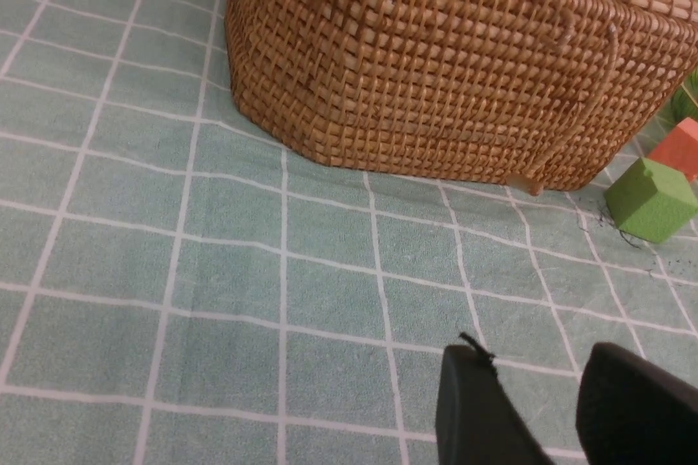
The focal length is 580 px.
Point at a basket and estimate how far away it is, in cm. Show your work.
Position in the image: (500, 91)
Endpoints: (233, 97), (667, 97)
Size in the image = 667 - 233 = 434 px
True size ~ 24.4 cm
Distance = focal length * true size / size in the image = 580 * 24.4 / 434 = 32.6 cm
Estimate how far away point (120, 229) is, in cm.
24.8
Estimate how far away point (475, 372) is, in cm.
9.9
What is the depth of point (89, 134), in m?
0.28
